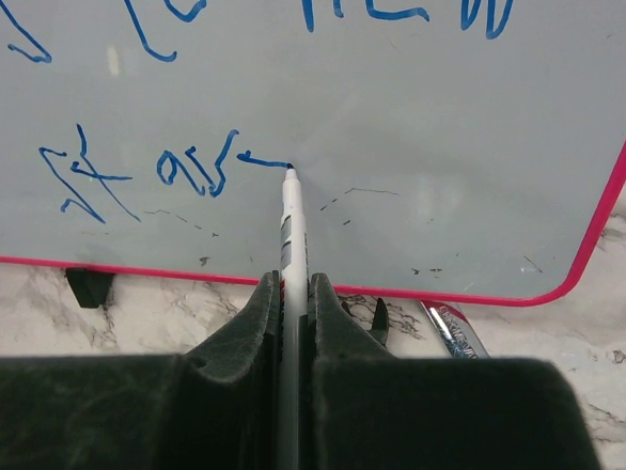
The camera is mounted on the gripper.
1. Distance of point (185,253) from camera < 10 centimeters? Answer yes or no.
no
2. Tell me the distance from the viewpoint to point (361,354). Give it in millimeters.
Depth: 81 millimeters.
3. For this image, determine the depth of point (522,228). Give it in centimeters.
It's 17.9 centimeters away.
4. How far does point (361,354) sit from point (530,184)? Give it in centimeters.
12.1 centimeters
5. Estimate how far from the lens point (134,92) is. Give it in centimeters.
The depth is 17.7 centimeters.
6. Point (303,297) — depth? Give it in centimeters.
Around 12.8 centimeters.
